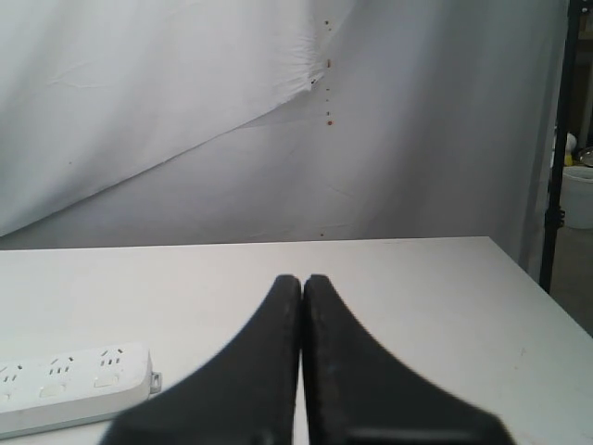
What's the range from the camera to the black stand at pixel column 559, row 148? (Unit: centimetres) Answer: Around 69.6 centimetres
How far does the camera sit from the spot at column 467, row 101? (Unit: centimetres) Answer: Around 75.1 centimetres
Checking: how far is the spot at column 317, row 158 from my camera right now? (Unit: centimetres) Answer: Around 78.7 centimetres
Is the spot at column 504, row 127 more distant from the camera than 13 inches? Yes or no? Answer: Yes
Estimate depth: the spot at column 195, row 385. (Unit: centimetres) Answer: Around 6.6 centimetres
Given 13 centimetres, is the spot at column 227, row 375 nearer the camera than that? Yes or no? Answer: Yes
